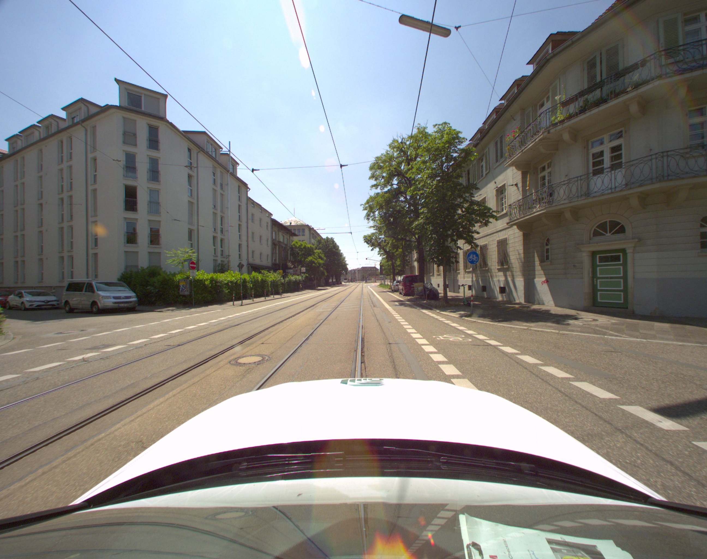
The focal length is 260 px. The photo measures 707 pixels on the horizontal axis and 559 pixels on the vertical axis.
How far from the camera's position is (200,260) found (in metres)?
27.6

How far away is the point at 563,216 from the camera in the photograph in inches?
471

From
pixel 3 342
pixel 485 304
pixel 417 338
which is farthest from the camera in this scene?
pixel 485 304

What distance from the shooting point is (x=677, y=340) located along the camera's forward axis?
22.5 feet

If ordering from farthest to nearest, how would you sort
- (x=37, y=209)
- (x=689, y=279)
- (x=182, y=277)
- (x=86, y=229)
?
(x=37, y=209) → (x=86, y=229) → (x=182, y=277) → (x=689, y=279)

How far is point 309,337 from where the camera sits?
7191 mm

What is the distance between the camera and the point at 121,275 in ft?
67.0

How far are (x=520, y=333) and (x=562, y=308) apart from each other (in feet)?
20.0

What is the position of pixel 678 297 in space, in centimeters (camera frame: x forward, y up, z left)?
(913, -67, -1105)

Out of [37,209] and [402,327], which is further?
[37,209]

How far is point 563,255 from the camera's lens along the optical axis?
39.3 ft

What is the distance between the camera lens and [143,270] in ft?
66.0

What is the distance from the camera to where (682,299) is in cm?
909

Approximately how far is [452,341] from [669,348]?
15.6 ft

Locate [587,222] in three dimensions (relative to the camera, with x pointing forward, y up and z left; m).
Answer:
(11.14, 2.29, -9.63)

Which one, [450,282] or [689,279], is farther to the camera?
[450,282]

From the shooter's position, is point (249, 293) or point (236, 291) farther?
point (249, 293)

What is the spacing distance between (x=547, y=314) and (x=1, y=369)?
15621 mm

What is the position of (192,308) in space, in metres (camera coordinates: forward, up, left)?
(17.00, -1.92, 10.66)

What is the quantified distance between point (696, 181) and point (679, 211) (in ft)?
4.22

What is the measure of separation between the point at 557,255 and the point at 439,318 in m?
6.67

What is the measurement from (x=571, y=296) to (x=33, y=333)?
2101cm

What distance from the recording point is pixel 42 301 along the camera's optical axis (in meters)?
19.1
